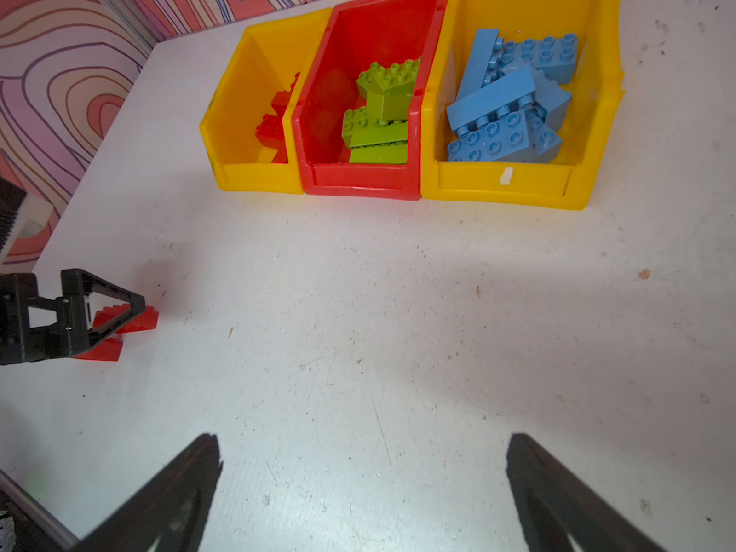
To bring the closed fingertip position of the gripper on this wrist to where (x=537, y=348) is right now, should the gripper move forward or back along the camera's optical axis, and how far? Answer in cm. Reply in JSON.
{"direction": "forward", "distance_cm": 13.3}

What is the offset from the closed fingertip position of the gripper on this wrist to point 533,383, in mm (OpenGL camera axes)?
(120, -22, -127)

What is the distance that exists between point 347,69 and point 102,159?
49.8 centimetres

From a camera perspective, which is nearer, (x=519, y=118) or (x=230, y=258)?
(x=519, y=118)

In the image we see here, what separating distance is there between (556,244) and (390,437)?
0.628ft

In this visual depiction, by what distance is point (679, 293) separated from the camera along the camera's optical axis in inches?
8.36

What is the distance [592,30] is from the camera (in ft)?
0.749

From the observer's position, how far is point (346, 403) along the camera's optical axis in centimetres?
25.9

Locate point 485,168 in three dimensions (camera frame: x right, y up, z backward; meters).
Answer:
(0.089, 0.077, -0.238)

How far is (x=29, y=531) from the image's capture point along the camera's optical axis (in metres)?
0.313

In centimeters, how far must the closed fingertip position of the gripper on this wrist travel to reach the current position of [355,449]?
16.9

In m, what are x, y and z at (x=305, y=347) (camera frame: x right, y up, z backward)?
(-0.059, -0.062, -0.288)

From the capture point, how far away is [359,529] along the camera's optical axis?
0.226 m

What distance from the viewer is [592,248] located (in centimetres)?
23.8

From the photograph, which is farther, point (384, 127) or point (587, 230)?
point (384, 127)

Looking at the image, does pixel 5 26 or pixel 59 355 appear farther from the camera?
pixel 5 26

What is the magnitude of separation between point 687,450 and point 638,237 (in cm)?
13.0

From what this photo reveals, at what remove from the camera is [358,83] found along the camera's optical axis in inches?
13.52

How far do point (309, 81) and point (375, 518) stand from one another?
34.6cm

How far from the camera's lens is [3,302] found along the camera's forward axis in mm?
233

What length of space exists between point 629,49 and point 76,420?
67.3 centimetres

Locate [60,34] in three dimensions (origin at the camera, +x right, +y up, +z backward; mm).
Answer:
(-551, 406, -535)

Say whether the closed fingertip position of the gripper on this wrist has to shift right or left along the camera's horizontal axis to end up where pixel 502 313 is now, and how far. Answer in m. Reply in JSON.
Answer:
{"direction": "right", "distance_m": 0.107}

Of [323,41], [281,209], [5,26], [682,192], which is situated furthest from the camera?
[5,26]

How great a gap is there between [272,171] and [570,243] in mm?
279

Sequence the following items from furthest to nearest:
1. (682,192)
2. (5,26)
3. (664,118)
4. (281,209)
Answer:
(5,26) > (281,209) > (664,118) > (682,192)

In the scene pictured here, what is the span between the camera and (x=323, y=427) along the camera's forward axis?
25.9cm
